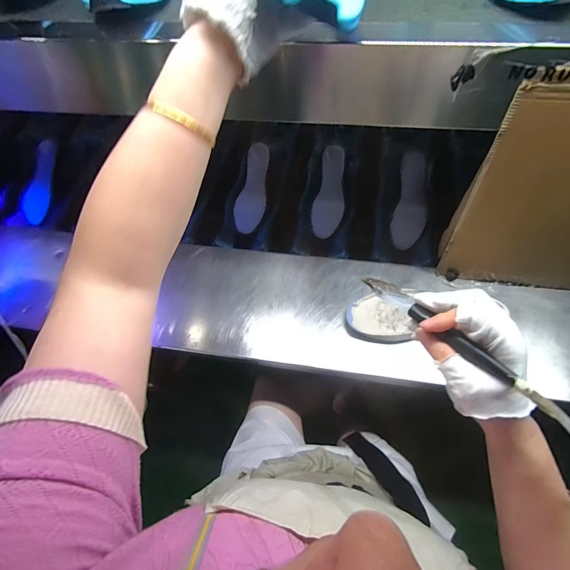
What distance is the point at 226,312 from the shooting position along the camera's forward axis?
0.678m

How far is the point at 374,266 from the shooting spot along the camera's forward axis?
67.3 cm

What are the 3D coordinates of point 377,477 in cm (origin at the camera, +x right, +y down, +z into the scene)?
(13.4, 27.3, 46.0)

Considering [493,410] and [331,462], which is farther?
[331,462]

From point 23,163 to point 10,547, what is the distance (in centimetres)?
124.7

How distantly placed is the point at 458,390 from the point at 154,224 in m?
0.277

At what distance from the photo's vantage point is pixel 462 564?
0.245 meters

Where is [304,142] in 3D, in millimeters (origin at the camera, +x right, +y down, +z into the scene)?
(62, -434, 967)

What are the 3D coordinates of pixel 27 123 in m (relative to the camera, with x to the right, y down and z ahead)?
(-0.770, -0.490, 1.035)

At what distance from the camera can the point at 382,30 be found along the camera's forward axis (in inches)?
13.16

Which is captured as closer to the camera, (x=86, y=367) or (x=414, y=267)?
(x=86, y=367)

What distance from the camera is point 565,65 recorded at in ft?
0.947

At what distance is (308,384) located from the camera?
896 mm

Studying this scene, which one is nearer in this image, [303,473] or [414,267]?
[303,473]

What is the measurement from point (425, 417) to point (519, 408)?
66.0 cm

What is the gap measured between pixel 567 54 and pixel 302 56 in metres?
0.617

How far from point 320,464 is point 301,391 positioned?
15.75 inches

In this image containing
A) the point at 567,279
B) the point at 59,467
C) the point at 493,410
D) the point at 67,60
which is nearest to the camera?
the point at 59,467

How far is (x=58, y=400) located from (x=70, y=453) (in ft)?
0.100

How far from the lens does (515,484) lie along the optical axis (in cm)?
26.8

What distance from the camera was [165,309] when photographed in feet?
2.306

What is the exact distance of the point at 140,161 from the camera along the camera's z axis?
0.823 feet

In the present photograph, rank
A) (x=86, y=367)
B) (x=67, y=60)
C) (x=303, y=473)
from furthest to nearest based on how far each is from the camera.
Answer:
1. (x=67, y=60)
2. (x=303, y=473)
3. (x=86, y=367)
